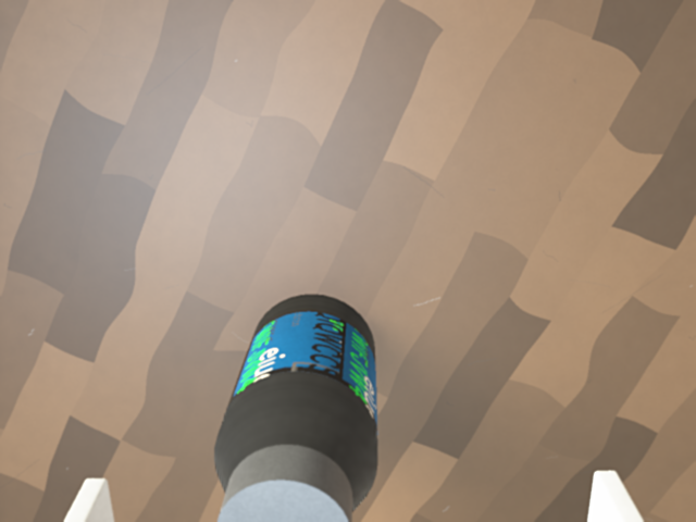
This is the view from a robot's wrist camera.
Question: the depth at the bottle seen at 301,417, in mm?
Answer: 166 millimeters.

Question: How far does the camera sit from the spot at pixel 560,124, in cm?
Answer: 21.0 centimeters.

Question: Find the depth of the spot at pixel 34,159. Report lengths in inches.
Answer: 8.6 inches.

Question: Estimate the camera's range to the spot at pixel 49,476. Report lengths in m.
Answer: 0.258 meters.

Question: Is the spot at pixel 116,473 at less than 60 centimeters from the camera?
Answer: Yes.

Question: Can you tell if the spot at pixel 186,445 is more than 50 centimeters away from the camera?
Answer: No.

